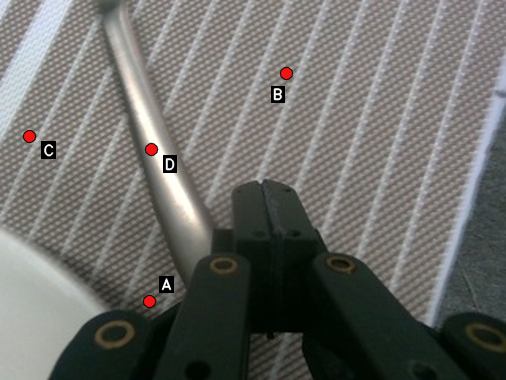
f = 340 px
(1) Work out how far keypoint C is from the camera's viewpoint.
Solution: roughly 115 mm
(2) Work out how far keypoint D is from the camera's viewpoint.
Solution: roughly 113 mm
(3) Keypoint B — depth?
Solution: roughly 121 mm
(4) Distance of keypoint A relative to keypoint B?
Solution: roughly 90 mm
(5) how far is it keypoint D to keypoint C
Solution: roughly 45 mm
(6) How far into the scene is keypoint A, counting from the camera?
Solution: roughly 109 mm
